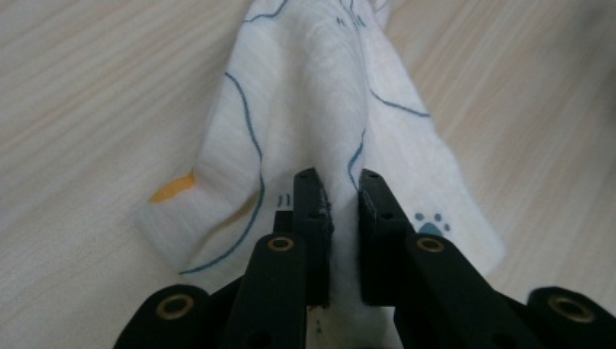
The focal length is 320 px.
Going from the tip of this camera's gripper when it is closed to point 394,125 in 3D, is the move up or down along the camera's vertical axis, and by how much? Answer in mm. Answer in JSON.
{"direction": "up", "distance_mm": 26}

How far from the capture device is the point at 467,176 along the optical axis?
153 millimetres

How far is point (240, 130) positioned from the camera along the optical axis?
0.333 ft

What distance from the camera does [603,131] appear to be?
0.585ft

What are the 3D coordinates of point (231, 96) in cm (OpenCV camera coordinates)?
(-2.5, -2.5, 10.2)

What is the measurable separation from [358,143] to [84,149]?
4.19 inches

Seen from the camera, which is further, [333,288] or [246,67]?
[246,67]

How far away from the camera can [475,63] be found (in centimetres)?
17.4

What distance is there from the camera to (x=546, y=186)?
161 mm

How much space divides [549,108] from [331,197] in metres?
0.162

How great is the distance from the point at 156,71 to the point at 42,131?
49 millimetres

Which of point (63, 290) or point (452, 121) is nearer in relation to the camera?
point (63, 290)

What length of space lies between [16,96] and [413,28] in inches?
7.31

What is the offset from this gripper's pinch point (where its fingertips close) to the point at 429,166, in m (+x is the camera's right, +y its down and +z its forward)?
(0.035, -0.010, 0.003)

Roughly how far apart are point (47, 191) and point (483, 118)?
7.80 inches

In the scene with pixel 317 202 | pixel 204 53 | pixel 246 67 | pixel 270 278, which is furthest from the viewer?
pixel 204 53

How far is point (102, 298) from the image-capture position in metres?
0.111

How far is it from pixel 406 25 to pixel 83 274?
0.188 meters

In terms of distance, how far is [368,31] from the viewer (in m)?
0.140

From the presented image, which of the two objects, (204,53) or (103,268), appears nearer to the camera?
(103,268)

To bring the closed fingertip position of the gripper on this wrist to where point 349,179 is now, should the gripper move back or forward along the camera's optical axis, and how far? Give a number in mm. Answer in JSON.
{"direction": "back", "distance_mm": 25}

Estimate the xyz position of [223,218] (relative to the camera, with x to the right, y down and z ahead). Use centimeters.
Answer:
(-2.6, 1.4, 9.8)

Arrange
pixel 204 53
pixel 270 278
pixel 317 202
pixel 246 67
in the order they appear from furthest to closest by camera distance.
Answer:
pixel 204 53
pixel 246 67
pixel 317 202
pixel 270 278

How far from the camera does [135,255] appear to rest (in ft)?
0.384

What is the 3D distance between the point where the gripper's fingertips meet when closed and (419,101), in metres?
0.051

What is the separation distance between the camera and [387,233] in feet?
0.247

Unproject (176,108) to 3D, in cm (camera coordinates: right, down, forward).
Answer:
(-5.6, -2.8, 13.5)
